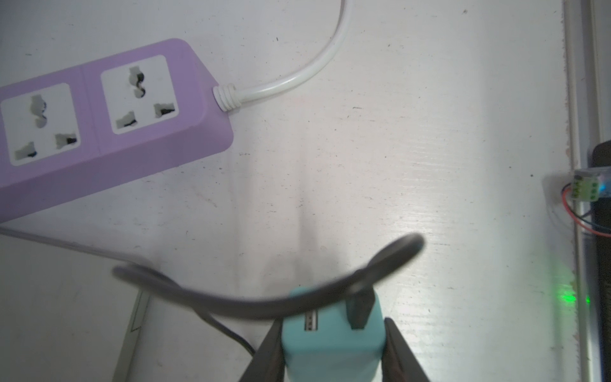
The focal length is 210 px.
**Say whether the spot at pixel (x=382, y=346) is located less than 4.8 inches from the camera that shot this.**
Yes

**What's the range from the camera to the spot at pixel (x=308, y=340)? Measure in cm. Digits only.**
7.6

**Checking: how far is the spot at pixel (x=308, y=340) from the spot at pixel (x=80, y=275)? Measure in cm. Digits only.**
13.8

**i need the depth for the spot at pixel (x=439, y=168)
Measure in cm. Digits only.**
14.0

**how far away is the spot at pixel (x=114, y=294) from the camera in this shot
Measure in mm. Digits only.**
119

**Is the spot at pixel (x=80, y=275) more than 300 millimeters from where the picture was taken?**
No

